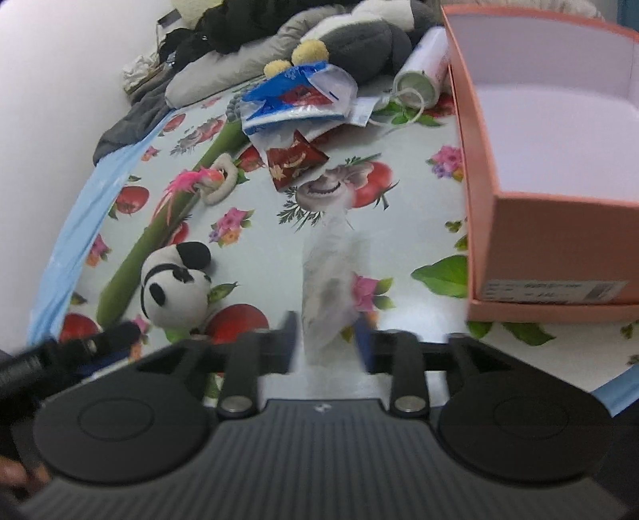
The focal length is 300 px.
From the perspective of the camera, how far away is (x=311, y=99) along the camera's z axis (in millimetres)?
315

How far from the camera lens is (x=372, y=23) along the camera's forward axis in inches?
12.91

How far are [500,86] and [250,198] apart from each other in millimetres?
366

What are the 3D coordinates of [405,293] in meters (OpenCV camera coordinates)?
(0.060, 0.032, 0.211)

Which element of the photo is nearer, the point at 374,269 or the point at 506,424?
the point at 506,424

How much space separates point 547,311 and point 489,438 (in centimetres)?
14.4

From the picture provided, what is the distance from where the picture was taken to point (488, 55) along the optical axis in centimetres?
28.3

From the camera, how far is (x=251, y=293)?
0.856 feet

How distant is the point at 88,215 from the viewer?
1.754 feet

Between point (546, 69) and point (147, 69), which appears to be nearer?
point (546, 69)

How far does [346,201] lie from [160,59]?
1.908m

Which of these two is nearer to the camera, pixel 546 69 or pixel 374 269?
pixel 374 269

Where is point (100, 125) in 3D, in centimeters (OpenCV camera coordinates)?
(-129.2, -71.2, 123.8)

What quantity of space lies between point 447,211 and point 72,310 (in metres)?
0.452

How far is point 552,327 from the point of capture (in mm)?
157

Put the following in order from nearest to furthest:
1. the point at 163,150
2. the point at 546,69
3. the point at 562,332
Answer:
the point at 562,332, the point at 546,69, the point at 163,150

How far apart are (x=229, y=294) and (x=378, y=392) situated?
0.164 m

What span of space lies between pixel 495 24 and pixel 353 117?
23.3 cm

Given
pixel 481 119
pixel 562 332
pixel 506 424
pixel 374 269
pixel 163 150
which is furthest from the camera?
pixel 163 150

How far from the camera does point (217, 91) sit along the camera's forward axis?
0.616 m

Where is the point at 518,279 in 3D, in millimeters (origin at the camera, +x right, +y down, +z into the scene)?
(97, 15, 124)

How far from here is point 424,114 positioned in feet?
1.080

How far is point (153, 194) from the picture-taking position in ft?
1.443
